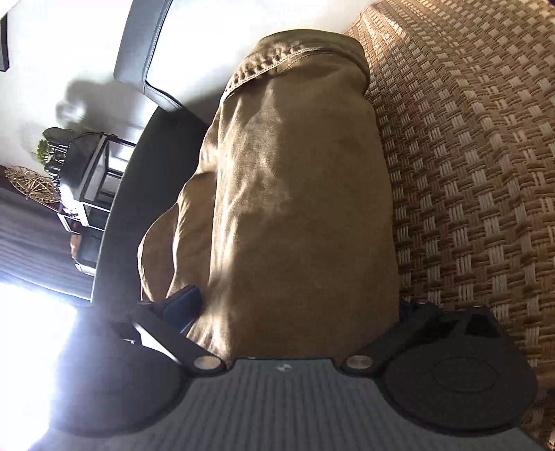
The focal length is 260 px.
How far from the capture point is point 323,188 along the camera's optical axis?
115 millimetres

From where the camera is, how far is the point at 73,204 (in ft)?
2.65

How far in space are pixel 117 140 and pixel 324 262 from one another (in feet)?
3.78

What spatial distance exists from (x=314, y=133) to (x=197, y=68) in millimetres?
579

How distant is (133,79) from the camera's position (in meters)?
0.59

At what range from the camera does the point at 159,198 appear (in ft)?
1.86

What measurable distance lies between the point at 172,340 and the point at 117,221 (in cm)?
56.7

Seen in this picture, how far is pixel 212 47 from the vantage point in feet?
1.53

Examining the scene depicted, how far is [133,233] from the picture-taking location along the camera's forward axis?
20.67 inches

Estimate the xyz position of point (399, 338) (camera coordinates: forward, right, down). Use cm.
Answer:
(6.6, 3.7, 3.4)

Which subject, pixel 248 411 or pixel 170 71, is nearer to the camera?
pixel 248 411

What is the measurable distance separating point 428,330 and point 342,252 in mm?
49

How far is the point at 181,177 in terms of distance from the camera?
60.2 cm

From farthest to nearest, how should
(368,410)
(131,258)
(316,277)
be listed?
(131,258) → (316,277) → (368,410)

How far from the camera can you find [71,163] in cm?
69.2

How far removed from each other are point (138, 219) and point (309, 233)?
54.8cm

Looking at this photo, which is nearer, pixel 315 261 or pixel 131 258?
pixel 315 261

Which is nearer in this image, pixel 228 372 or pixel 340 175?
pixel 228 372

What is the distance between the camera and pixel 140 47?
48.3 centimetres

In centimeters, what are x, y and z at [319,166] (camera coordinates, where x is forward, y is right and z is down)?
(11.9, 1.9, -2.9)

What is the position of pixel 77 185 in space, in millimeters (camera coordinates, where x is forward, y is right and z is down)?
(709, -736, -155)

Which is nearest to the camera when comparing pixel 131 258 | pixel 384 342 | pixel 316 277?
pixel 384 342

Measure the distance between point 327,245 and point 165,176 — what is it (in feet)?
1.91
